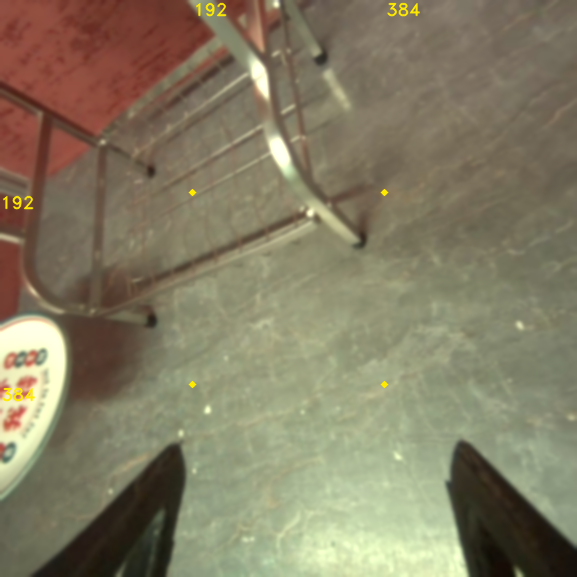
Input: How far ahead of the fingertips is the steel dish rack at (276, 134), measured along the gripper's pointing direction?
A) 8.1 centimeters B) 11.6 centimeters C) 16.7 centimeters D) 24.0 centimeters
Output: C) 16.7 centimeters
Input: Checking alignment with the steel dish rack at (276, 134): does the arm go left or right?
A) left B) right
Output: A) left
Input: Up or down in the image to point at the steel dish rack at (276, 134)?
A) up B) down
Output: A) up
